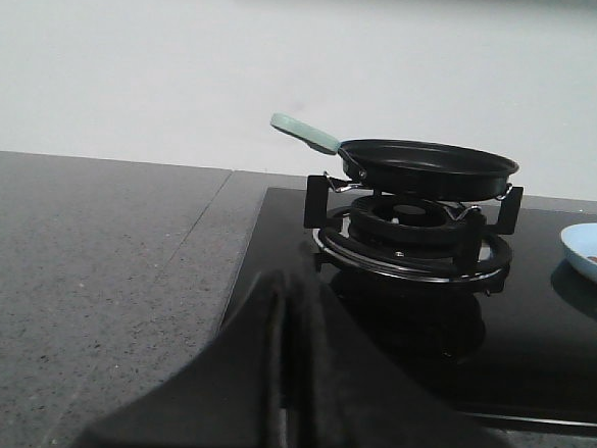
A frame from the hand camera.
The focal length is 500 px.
[INFO] the surface at <445, 133> range from camera: 71.9 cm.
[INFO] closer to viewer the surface at <356, 354> vs the surface at <161, 292>: The surface at <356, 354>.
[INFO] less depth (the surface at <228, 224> vs the surface at <377, 220>): The surface at <377, 220>.
[INFO] estimated depth of the surface at <350, 79>: 69.4 cm.
[INFO] point-to-point distance the surface at <377, 220>–the surface at <161, 292>: 18.9 cm.
[INFO] Euclidean the surface at <228, 224>–the surface at <445, 133>: 37.4 cm.
[INFO] distance between the surface at <356, 354> and the surface at <350, 79>: 65.4 cm.
[INFO] the surface at <198, 108> distance to camera: 71.0 cm.
